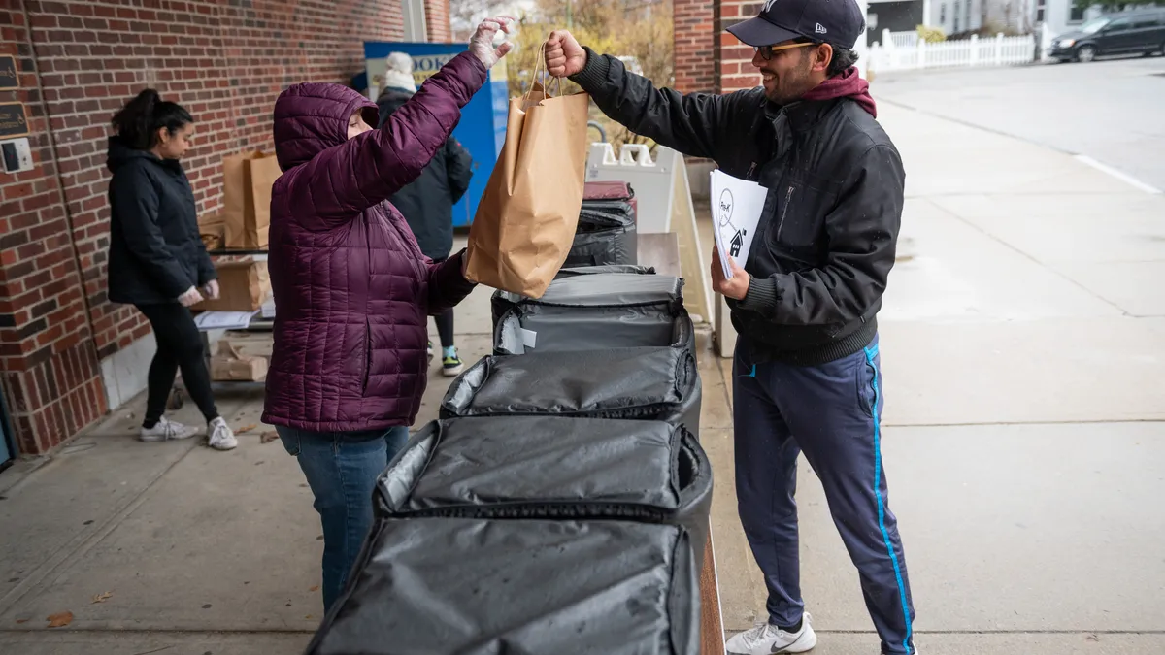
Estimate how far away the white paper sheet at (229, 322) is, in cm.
507.4
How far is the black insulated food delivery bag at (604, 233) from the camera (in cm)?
384.0
